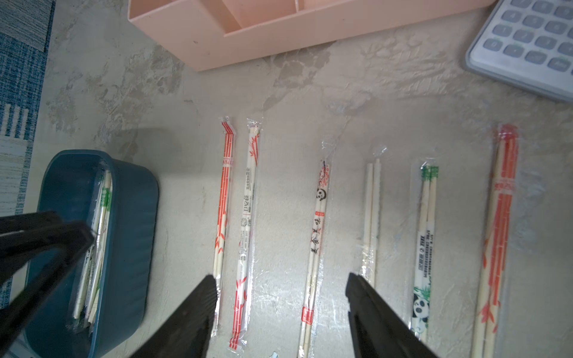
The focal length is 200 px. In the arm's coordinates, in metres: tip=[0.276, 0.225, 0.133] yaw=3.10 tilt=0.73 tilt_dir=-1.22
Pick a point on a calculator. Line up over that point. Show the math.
Calculator: pixel (520, 51)
Going straight down, the gripper lands at: (322, 255)
Error right in the picture ≈ 0.161 m
Error up in the picture ≈ 0.151 m
Picture right, in the arm's axes = (cos(yaw), sin(yaw)) = (cos(3.10), sin(3.10)) = (-0.999, 0.042)
Picture up, in the arm's axes = (-sin(yaw), cos(yaw)) = (-0.042, -0.999)
Move = error right · picture right + error up · picture up = 0.161 · (-0.999, 0.042) + 0.151 · (-0.042, -0.999) = (-0.167, -0.144) m
Goal = tip + move = (0.276, 0.225) + (-0.167, -0.144) = (0.109, 0.081) m
Length of the move = √((-0.167)² + (-0.144)²) = 0.221 m
Lined up before the move (within 0.02 m)? 0.221 ≥ 0.02, so no
